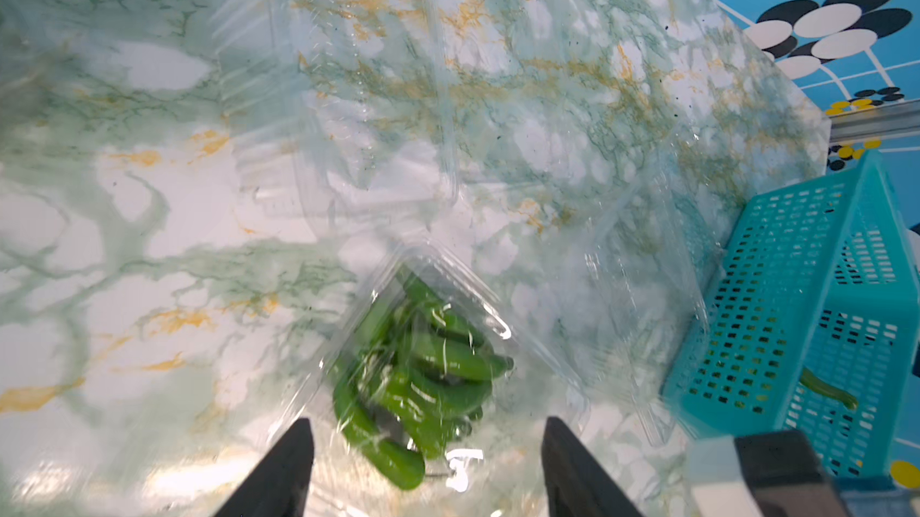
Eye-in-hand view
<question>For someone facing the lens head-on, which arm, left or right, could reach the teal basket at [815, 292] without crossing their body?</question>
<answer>Left.</answer>
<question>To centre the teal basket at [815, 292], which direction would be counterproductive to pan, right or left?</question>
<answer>Left.</answer>
